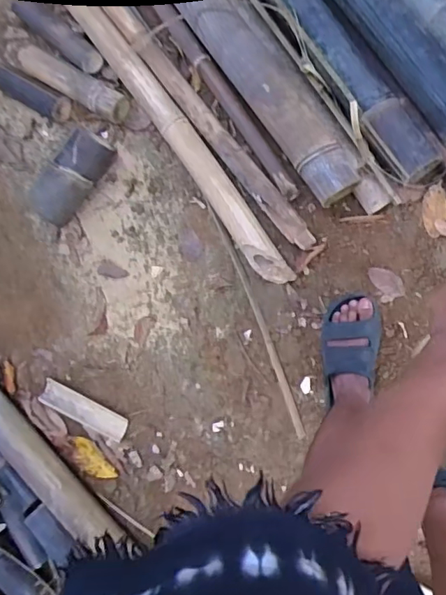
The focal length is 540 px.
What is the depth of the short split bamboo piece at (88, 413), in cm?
124.4
